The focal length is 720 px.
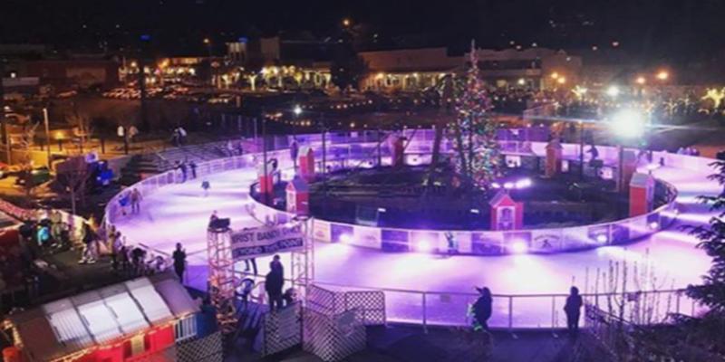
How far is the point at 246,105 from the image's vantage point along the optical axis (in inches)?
3066

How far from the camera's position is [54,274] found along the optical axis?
21578 mm

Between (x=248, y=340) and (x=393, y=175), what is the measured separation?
23.8m

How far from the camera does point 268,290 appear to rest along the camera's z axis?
17.1 metres

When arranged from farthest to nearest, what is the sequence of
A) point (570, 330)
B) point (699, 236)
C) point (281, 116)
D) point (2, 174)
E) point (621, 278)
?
1. point (281, 116)
2. point (2, 174)
3. point (621, 278)
4. point (570, 330)
5. point (699, 236)

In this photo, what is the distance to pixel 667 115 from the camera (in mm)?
59375

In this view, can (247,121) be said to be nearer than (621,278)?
No

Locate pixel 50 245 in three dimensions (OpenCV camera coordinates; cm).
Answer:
(-1069, 222, 2477)

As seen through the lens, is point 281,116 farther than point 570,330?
Yes

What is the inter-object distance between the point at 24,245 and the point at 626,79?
223 feet

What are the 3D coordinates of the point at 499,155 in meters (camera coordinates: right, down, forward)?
(6.58, -1.24, 34.66)

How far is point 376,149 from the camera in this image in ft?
152

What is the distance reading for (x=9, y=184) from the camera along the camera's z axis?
40.3 meters

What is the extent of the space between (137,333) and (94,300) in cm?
111

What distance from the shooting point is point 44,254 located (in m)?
24.0

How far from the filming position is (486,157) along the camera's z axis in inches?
1280

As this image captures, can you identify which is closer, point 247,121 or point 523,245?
point 523,245

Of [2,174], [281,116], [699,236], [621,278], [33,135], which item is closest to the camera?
[699,236]

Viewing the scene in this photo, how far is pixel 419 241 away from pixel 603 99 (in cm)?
5169

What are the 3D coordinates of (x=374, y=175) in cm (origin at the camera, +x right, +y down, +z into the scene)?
(66, -32, 3931)

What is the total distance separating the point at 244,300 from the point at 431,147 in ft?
101

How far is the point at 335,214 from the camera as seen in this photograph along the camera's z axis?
30719mm

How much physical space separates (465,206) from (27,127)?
131ft
